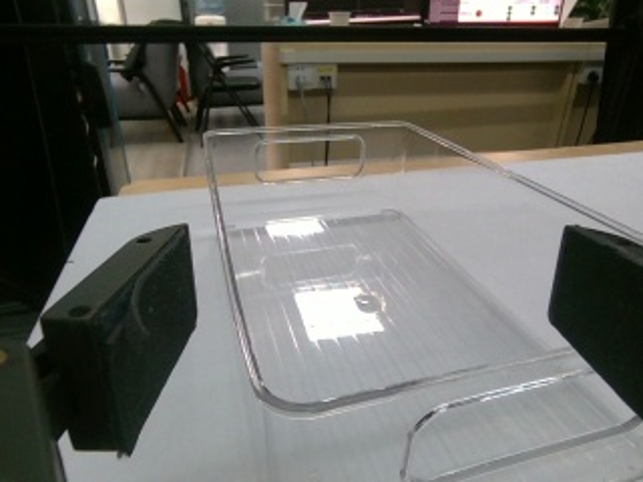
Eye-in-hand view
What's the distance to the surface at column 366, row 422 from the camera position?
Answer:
Approximately 193 mm
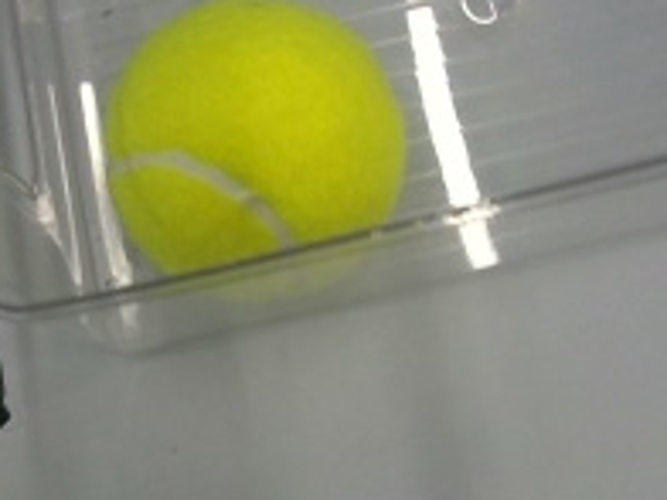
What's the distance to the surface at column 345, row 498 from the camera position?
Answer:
Approximately 192 mm
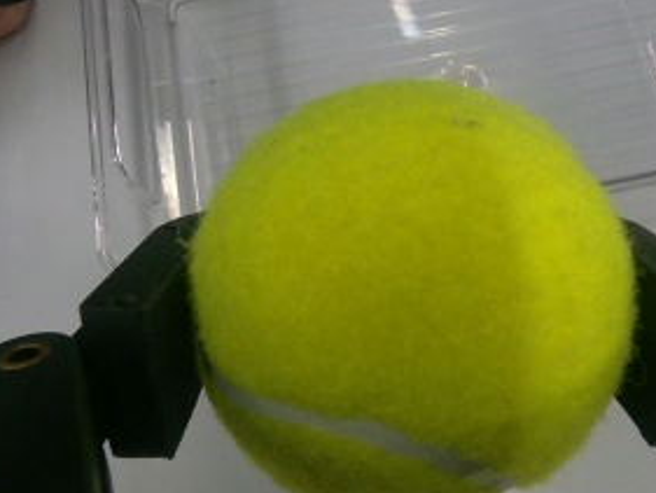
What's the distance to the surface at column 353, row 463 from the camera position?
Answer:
Approximately 64 mm
